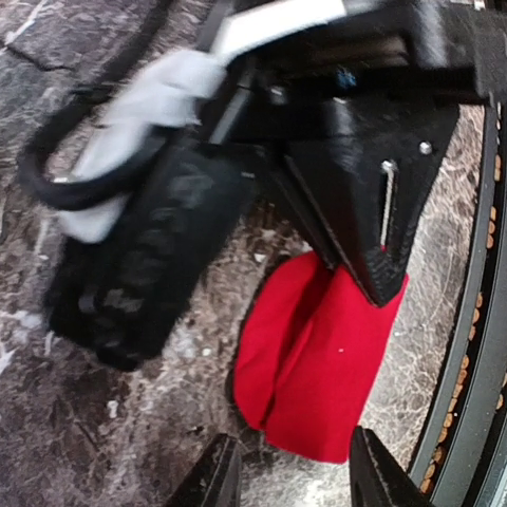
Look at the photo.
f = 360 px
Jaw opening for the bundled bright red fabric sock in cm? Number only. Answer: 5.7
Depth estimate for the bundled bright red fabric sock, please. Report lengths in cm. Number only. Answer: 13.0
